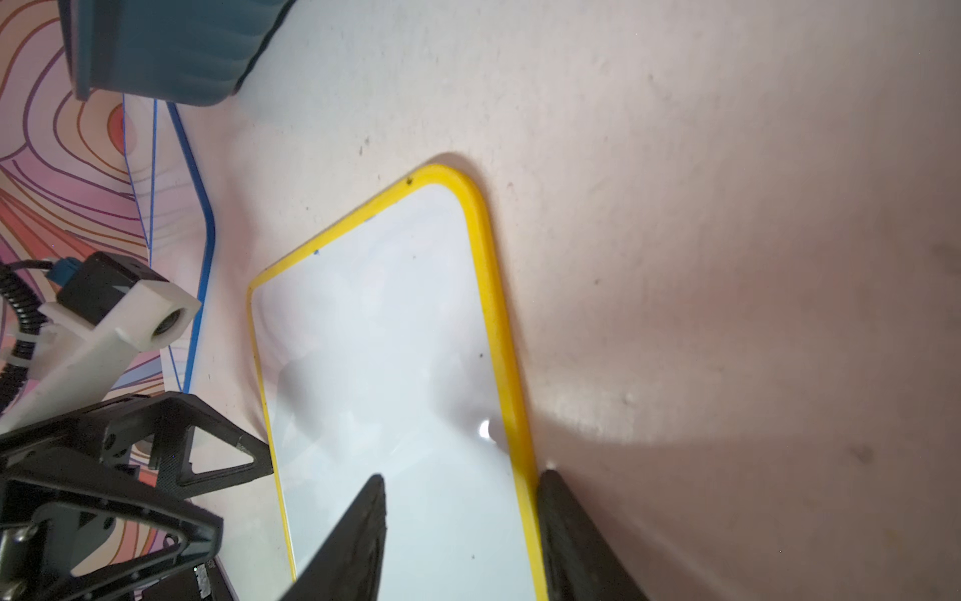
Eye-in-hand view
jaw alignment to the dark teal storage box at pixel 178,51 (centimeters): left: 13.4, up: 11.5
left/right shift for the whiteboard at pixel 392,386 (centimeters): left: 3.1
remaining stroke from the jaw tips to the dark teal storage box at pixel 178,51 (centimeters): 12.3
axial distance tip to the whiteboard at pixel 392,386 (centimeters): 4.7
